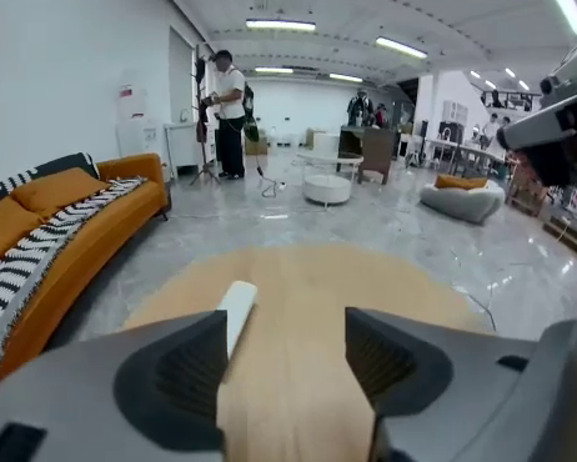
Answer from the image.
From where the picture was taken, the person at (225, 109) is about 6 feet away.
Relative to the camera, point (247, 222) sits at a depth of 4 feet.
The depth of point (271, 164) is 11 feet.
